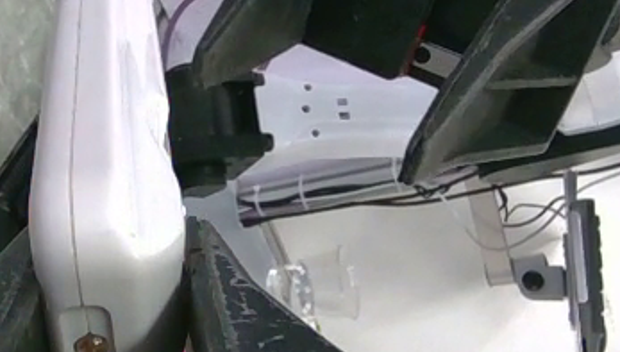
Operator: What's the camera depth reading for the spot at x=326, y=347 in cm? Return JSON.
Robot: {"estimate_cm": 8.8}
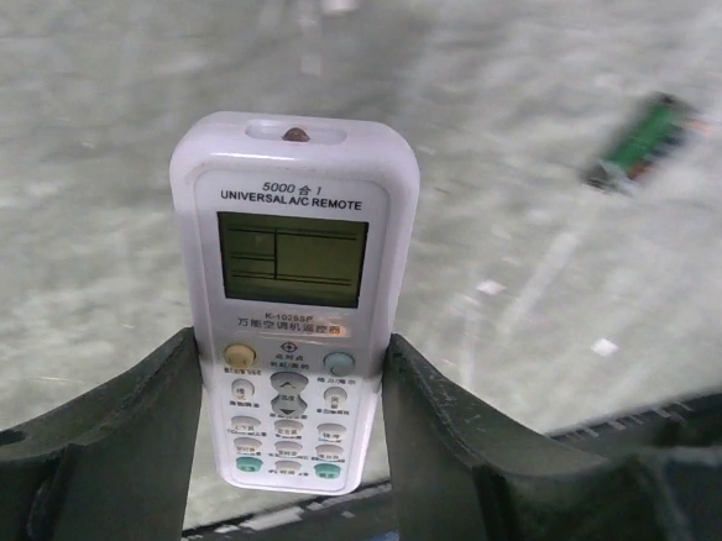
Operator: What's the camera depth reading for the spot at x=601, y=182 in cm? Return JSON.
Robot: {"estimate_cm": 23.3}
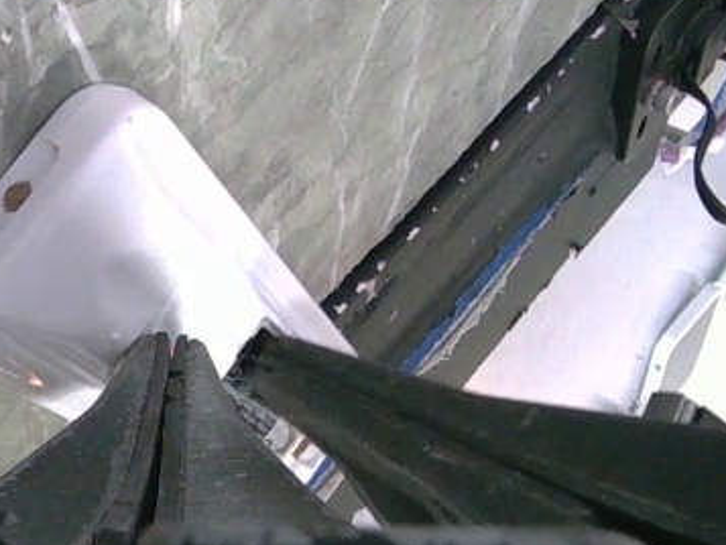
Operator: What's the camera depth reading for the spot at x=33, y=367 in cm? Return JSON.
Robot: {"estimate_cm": 13.2}
